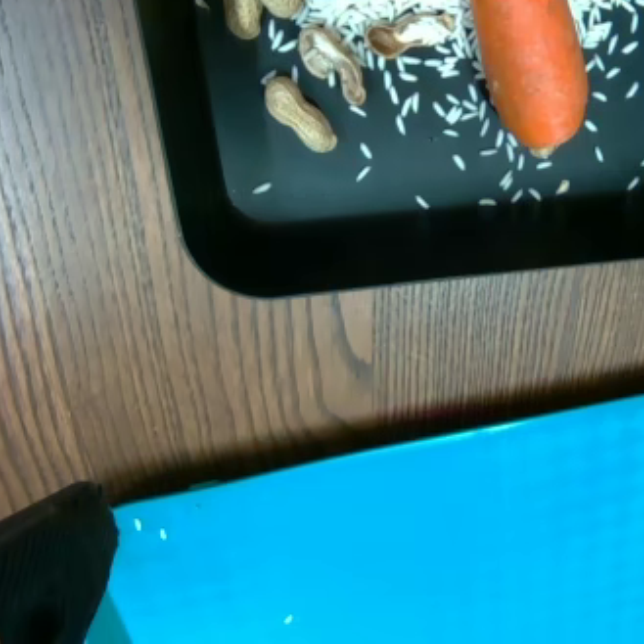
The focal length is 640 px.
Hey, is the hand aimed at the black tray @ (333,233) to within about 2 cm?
nope
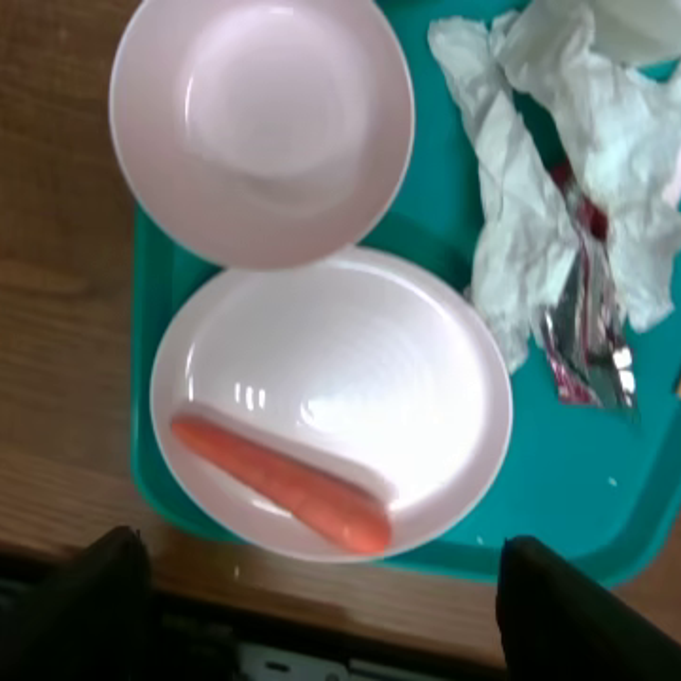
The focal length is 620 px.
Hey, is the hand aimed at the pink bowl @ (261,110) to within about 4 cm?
nope
